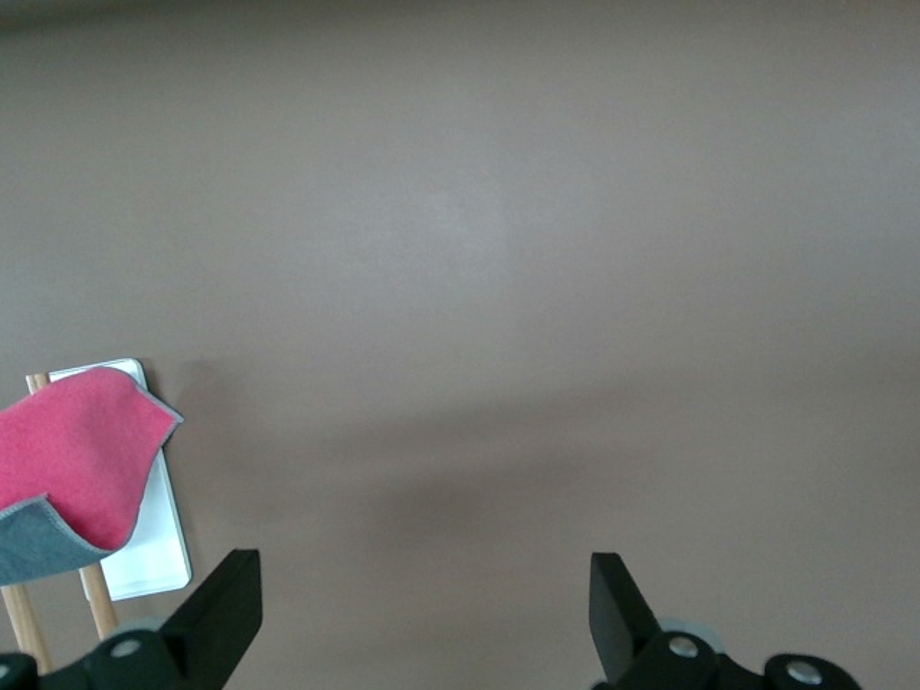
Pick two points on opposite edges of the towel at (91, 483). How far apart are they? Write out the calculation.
Physical size: about 16.4 cm
Opposite edges: (91, 370), (91, 562)
Apparent size = 562 - 370 = 192 px
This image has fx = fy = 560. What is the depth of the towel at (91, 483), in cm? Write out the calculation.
Distance = focal length * physical size / apparent size = 560 * 16.4 / 192 = 47.8 cm
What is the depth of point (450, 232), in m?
0.538
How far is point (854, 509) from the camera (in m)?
0.572
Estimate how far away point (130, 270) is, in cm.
53.8
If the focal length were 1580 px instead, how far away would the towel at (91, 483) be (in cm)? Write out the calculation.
Distance = focal length * physical size / apparent size = 1580 * 16.4 / 192 = 135.0 cm
